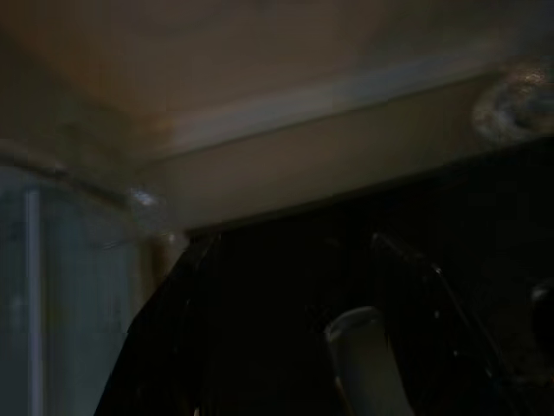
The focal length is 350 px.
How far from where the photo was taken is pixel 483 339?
65 millimetres

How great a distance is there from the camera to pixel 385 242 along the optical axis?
0.10 m

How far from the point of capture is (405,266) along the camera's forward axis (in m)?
0.09

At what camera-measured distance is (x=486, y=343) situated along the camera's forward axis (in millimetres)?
64

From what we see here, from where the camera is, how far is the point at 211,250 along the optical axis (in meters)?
0.09

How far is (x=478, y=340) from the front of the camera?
6.5cm
